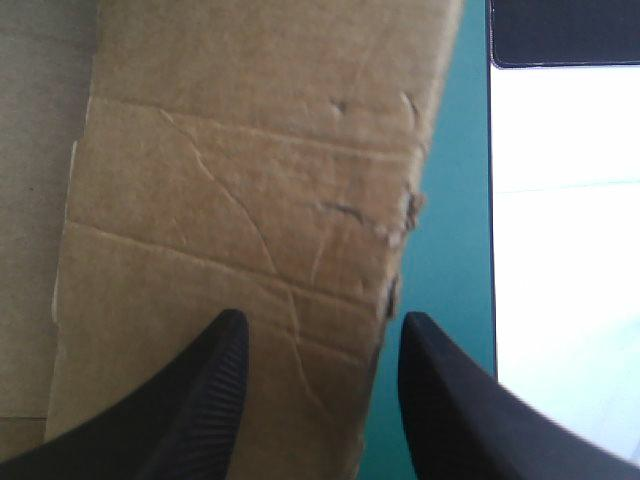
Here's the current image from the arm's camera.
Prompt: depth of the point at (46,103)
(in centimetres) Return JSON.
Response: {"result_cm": 19.4}

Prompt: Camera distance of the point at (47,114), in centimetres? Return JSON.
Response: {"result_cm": 19.4}

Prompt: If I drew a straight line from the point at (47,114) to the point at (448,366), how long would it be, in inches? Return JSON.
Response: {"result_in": 7.0}

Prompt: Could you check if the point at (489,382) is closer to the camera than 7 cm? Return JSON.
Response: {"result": false}

